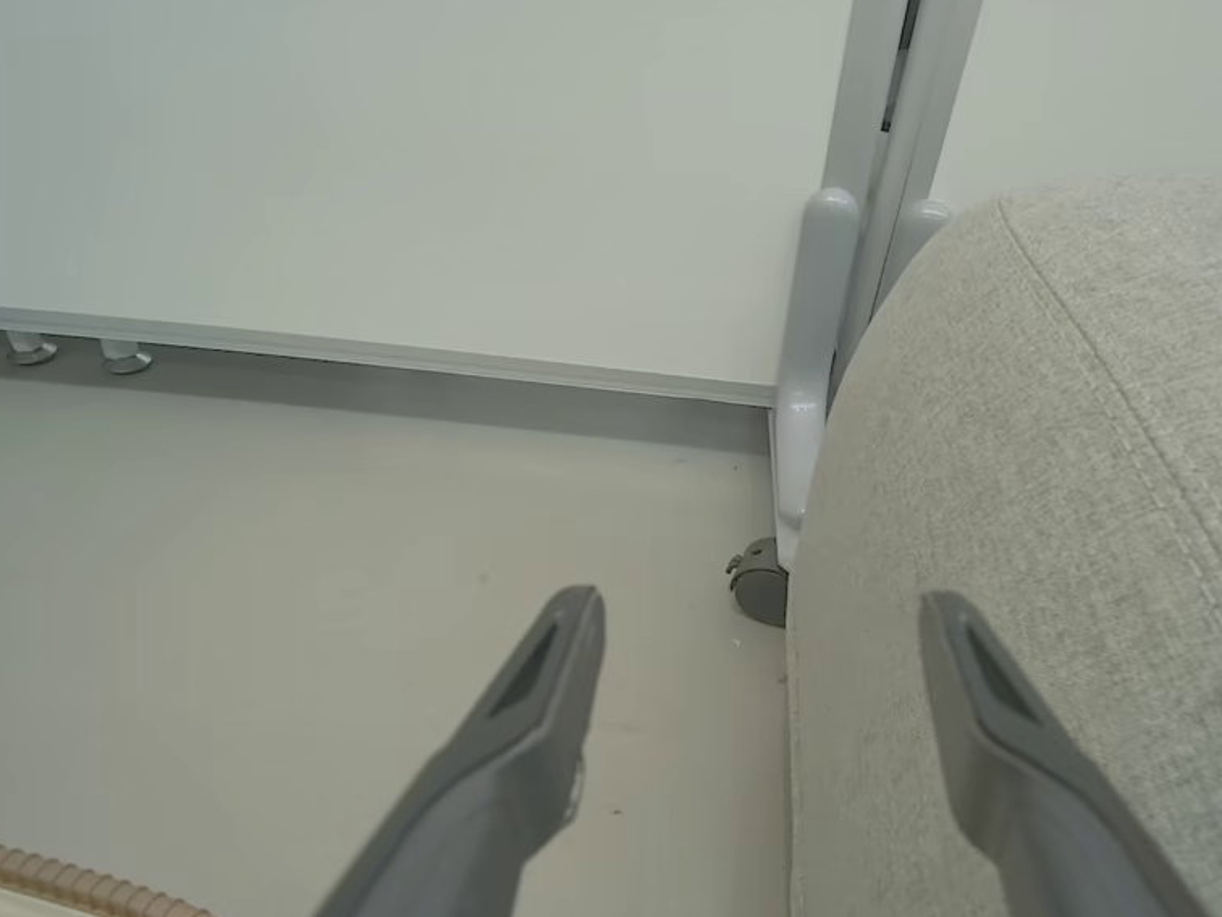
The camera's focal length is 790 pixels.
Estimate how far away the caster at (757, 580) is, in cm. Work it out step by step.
Physical span ≈ 5.6 cm
Endpoints: (746, 550), (775, 625)
Span in pixels = √((775 − 746)² + (625 − 550)²) = 80 px
Depth = focal length × physical span / span in pixels = 790 × 5.6 / 80 = 55.3 cm
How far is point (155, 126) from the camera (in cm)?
52.1
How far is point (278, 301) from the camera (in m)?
0.605
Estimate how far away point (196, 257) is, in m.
0.581
